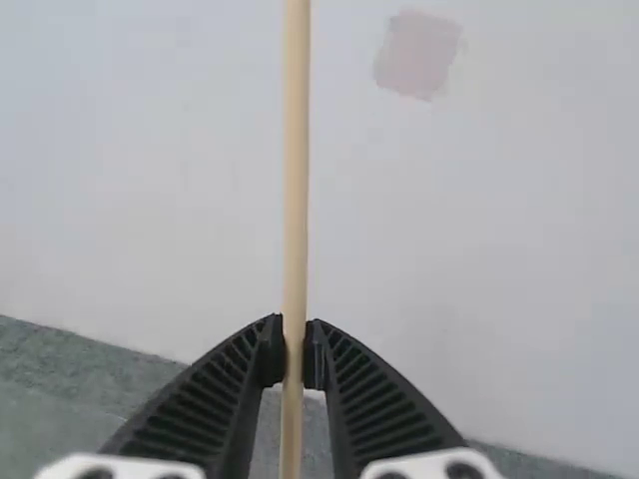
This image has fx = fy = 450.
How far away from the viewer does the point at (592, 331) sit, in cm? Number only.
42.6
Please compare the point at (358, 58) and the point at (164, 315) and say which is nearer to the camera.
point at (358, 58)
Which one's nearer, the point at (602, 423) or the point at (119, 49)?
point at (119, 49)
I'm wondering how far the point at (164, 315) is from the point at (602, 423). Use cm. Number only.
47.8
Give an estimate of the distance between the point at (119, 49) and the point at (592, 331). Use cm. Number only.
49.4
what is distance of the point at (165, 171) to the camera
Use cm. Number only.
42.5
